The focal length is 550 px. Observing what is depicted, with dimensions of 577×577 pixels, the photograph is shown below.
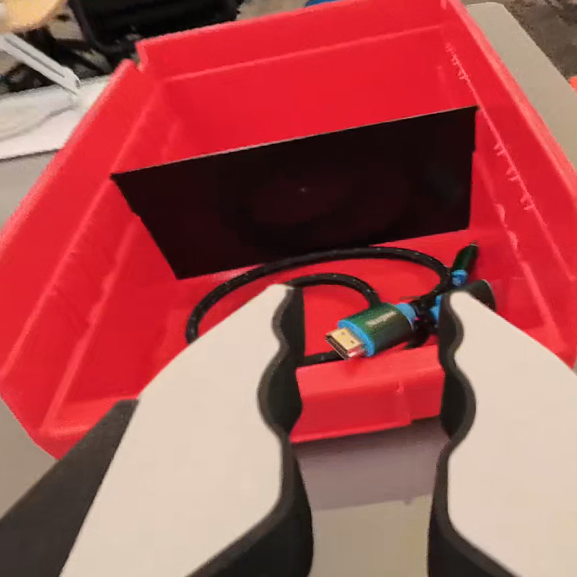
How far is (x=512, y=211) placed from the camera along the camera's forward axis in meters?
0.234

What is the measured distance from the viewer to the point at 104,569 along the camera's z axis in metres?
0.066

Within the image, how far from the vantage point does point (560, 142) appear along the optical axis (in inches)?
15.18

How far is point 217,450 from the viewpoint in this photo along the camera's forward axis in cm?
8.2

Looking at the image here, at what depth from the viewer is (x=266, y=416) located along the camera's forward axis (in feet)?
0.292

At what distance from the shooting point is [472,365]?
0.095 meters

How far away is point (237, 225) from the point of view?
13.11 inches

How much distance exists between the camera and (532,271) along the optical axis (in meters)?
0.212

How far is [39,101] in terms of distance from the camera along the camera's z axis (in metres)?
0.708
